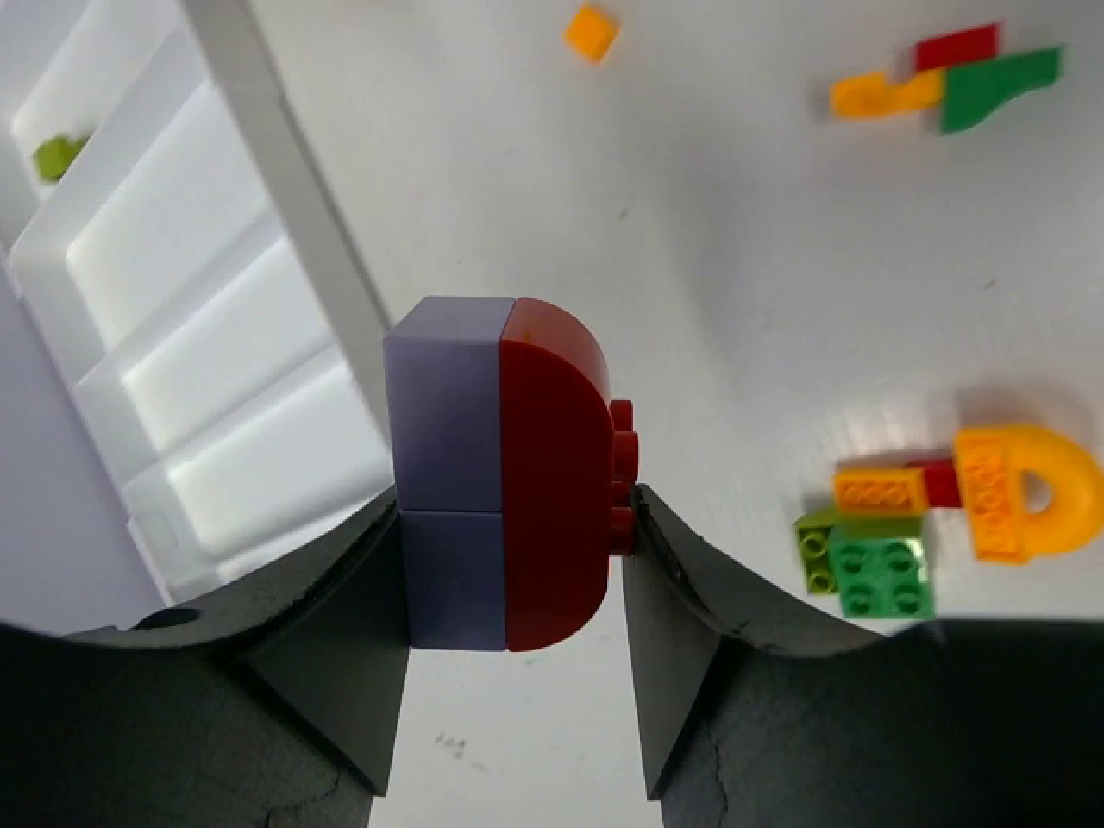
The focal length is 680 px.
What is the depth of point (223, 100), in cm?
34.0
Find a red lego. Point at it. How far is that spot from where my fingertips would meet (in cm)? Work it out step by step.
Where the fingertips would meet: pixel (522, 498), depth ≈ 14.9 cm
Red lego: pixel (570, 461), depth ≈ 11.4 cm
Forward = object depth − fingertip depth = 11.4 − 14.9 = -3.5 cm
Right of the fingertips ≈ 0.9 cm
Down from the fingertips ≈ -1.0 cm
Straight-line distance = √(forward² + right² + down²) = √((-3.5)² + 0.9² + (-1.0)²) = 3.7 cm
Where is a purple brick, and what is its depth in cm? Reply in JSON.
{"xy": [442, 349], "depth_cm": 10.8}
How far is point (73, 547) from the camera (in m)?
0.462
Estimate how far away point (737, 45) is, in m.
0.256
